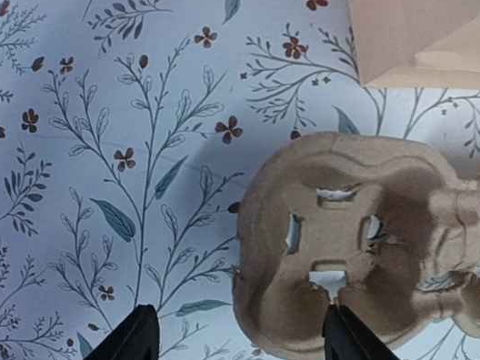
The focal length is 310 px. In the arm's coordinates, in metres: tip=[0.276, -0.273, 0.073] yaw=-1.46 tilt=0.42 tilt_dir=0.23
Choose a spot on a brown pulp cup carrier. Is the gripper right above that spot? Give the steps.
Brown pulp cup carrier: pixel (450, 224)
Where the gripper would land: (245, 286)
Error right in the image ≈ 0.095 m
Error up in the image ≈ 0.023 m
Image right, in the arm's axes = (cos(yaw), sin(yaw)) = (cos(-1.46), sin(-1.46)) = (0.111, -0.994)
Image up, in the arm's axes = (-sin(yaw), cos(yaw)) = (0.994, 0.111)
Move = error right × image right + error up × image up = 0.095 × (0.111, -0.994) + 0.023 × (0.994, 0.111) = (0.033, -0.092) m
New position = tip + move = (0.276, -0.273) + (0.033, -0.092) = (0.309, -0.365) m
Distance to move = √(0.033² + (-0.092)²) = 0.098 m
Lined up (within 0.02 m)? 0.098 ≥ 0.02, so no
